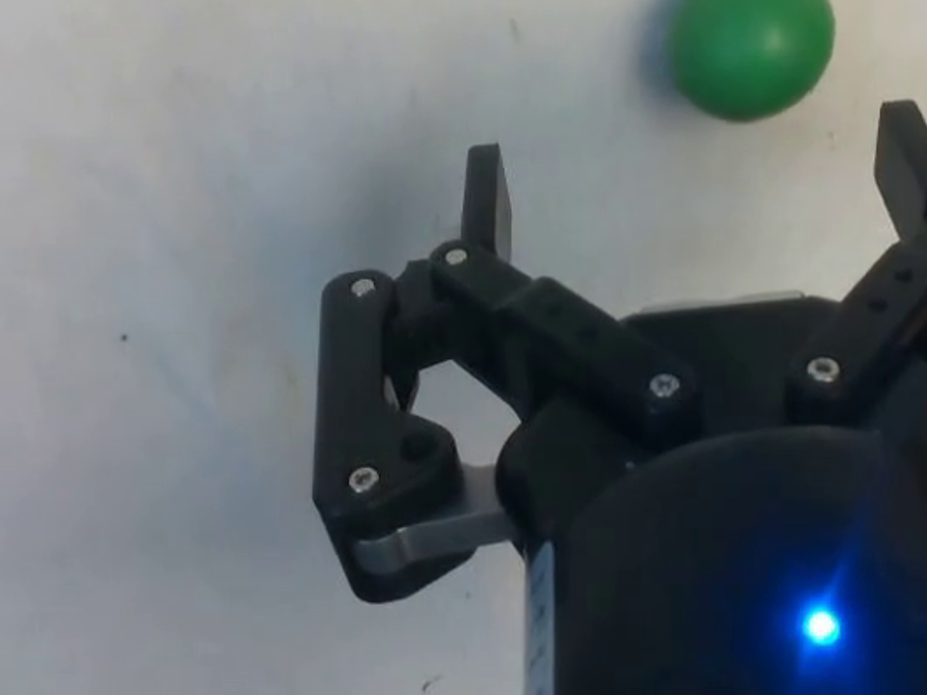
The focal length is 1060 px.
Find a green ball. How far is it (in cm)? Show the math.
Location: (751, 44)
Edges: (671, 36), (833, 36)
Size in pixels = 833 − 671 = 162 px
True size ≈ 4.2 cm
Distance = focal length × true size ÷ size in pixels = 1060 × 4.2 ÷ 162 = 27.5 cm
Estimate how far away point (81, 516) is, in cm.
40.6
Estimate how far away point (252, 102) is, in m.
0.308
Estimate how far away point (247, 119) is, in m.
0.311
